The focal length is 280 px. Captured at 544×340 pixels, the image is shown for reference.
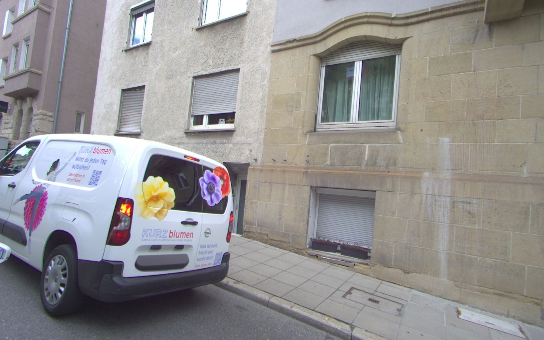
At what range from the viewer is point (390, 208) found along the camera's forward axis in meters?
5.39

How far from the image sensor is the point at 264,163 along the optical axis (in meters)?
7.05

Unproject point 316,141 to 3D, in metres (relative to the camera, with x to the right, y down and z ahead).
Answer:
(0.99, -0.79, 6.37)

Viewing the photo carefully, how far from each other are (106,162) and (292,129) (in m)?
4.57

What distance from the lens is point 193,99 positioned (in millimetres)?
8767

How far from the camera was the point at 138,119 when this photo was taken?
10.1m

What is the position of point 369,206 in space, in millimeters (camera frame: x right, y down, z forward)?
(2072, 589, 6000)

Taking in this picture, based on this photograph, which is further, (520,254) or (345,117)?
(345,117)

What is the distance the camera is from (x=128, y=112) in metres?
10.5

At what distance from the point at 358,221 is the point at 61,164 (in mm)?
5271

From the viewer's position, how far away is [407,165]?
5.38 m

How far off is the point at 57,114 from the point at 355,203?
16.1 metres

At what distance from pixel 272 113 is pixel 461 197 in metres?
4.39

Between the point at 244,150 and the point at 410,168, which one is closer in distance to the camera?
the point at 410,168

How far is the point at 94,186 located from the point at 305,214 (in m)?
4.38

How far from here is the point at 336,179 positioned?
599cm

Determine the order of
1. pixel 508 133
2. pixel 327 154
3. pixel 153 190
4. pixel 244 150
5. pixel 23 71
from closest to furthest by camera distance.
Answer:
pixel 153 190 < pixel 508 133 < pixel 327 154 < pixel 244 150 < pixel 23 71

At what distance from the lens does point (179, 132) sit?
8805mm

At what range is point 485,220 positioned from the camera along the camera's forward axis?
15.2 feet

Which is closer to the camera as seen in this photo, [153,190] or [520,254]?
[153,190]

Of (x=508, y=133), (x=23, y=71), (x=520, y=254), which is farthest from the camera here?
(x=23, y=71)

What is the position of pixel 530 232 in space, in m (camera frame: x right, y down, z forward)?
(3.98, 0.82, 4.34)

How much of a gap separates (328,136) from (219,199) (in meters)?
3.74
